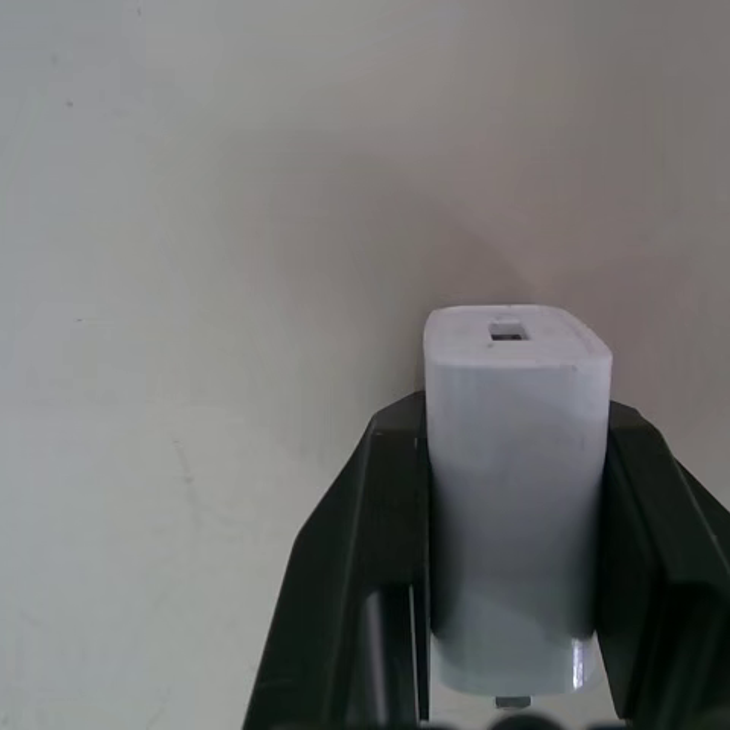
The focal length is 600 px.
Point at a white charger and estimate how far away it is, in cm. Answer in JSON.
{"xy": [519, 458], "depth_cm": 7.0}
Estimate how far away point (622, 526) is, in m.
0.067
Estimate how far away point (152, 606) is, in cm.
11.8
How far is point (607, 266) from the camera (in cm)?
9.6
